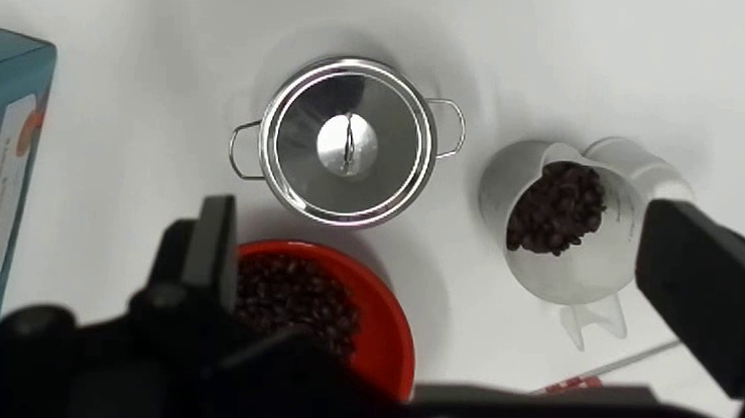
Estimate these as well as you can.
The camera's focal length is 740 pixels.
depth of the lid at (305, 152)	42.7cm.
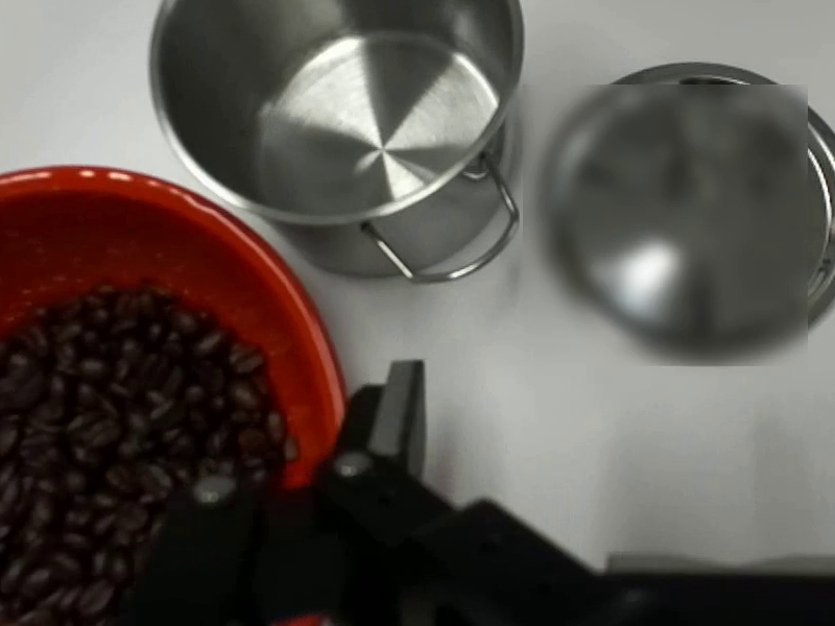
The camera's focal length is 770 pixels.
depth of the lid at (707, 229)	24.3cm.
